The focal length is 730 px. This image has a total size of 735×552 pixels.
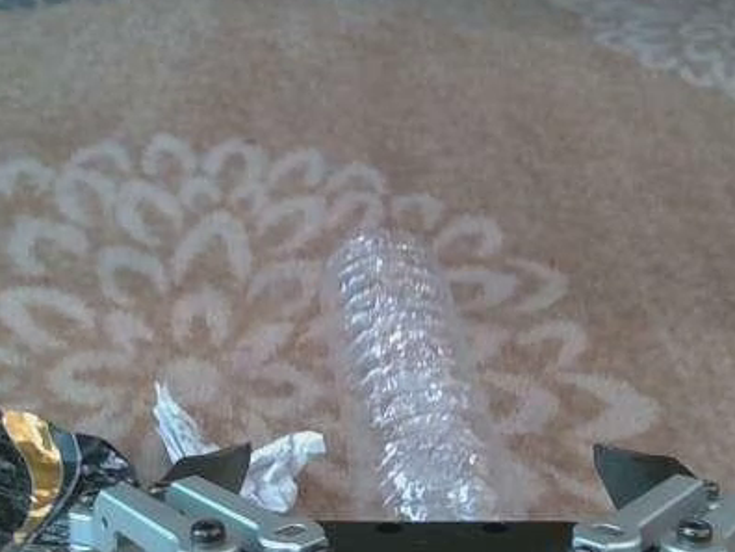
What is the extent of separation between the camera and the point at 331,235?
17.32 inches

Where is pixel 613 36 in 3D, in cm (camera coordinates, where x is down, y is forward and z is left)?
(-24.4, 73.6, -25.1)

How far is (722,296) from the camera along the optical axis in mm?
439

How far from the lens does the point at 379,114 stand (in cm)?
55.6

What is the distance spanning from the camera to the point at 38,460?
0.28 meters

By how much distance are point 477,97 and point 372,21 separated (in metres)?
0.15

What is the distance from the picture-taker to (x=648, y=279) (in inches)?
17.42

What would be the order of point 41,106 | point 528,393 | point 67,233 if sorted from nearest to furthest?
point 528,393, point 67,233, point 41,106

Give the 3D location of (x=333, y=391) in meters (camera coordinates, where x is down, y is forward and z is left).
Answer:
(0.055, 0.349, 0.016)

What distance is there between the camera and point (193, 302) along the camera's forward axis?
0.38 meters

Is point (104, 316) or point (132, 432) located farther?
point (104, 316)

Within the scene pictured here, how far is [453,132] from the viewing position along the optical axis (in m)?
0.55

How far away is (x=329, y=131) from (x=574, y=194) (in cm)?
18.0

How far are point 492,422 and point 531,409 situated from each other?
0.074 ft

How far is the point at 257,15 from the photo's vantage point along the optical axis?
0.67 m

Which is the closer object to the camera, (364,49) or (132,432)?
(132,432)

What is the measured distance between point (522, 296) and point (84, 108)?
0.33 m

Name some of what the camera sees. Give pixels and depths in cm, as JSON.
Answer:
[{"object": "tube", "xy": [401, 380], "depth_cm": 30.8}, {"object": "carpet", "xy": [695, 249], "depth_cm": 47.2}]
